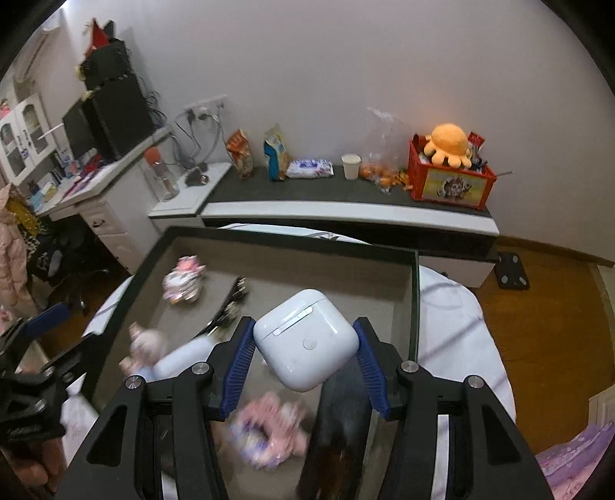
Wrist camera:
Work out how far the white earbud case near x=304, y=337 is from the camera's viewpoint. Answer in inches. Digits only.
3.8
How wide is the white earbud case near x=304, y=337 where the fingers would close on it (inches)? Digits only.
1.5
